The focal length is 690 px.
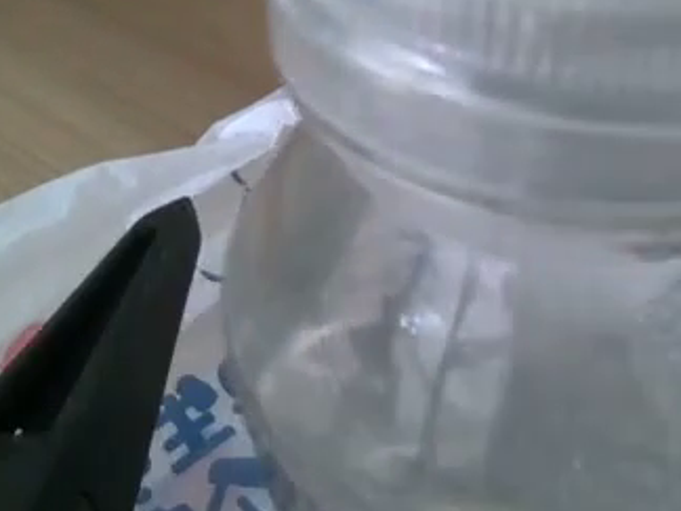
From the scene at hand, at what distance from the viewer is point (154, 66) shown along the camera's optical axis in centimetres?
35.4

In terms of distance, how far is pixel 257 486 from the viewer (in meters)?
0.193

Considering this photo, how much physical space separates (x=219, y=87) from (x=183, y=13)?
0.078 meters

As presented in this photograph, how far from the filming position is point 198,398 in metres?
0.206

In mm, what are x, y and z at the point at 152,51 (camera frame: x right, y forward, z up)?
(-96, 363, 106)

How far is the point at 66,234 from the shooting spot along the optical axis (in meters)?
0.207

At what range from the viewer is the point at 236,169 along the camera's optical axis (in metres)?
0.227

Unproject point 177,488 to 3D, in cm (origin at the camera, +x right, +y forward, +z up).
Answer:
(-4.4, 19.0, -6.3)

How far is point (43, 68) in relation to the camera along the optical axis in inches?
14.12

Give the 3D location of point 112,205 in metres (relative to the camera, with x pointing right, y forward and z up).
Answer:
(-0.069, 0.216, 0.015)

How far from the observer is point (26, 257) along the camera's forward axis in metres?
0.200

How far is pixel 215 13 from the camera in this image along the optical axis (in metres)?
0.385

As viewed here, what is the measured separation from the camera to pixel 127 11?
0.392 m
